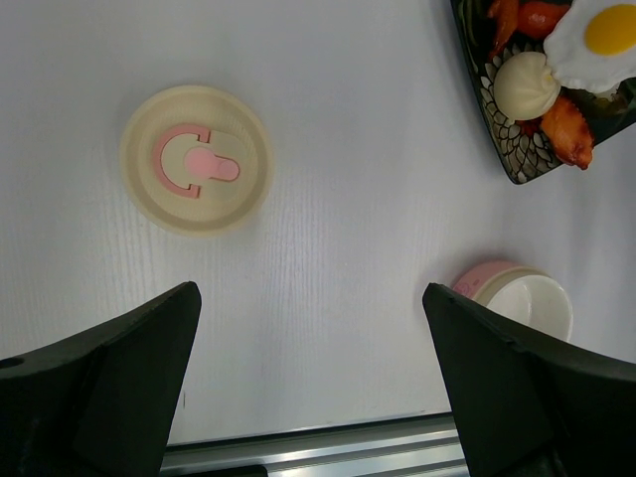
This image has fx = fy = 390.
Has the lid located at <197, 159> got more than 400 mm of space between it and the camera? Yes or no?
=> No.
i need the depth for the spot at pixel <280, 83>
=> 319 mm.
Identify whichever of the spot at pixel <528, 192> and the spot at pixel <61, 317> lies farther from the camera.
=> The spot at pixel <528, 192>.
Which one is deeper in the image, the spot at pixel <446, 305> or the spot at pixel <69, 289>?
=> The spot at pixel <69, 289>.
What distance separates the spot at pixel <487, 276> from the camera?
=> 365 mm.
